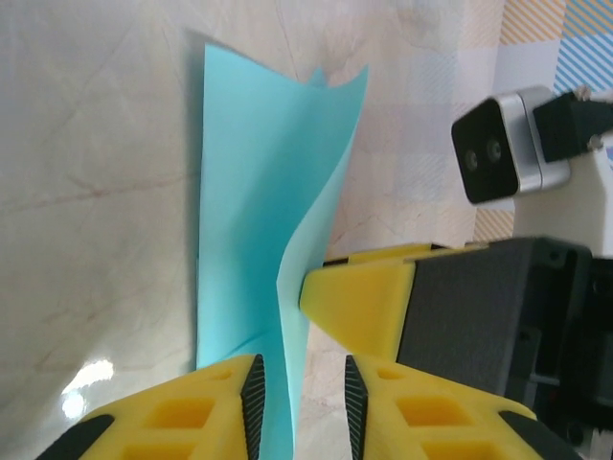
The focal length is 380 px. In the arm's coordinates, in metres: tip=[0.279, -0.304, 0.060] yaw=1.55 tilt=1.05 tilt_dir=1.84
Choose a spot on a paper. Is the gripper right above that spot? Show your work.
Paper: pixel (280, 133)
Spot straight below the gripper: (184, 333)
Gap right in the picture ~ 0.046 m
Gap up in the picture ~ 0.061 m
Picture right, in the arm's axes = (cos(yaw), sin(yaw)) = (cos(1.55), sin(1.55)) = (0.021, 1.000)
Picture up, in the arm's axes = (-sin(yaw), cos(yaw)) = (-1.000, 0.021)
Move = gap right * picture right + gap up * picture up = 0.046 * (0.021, 1.000) + 0.061 * (-1.000, 0.021) = (-0.060, 0.047) m
Goal = tip + move = (0.279, -0.304) + (-0.060, 0.047) = (0.219, -0.257) m
Distance to move = sqrt((-0.060)**2 + 0.047**2) = 0.076 m
Lined up (within 0.02 m)? 0.076 >= 0.02, so no
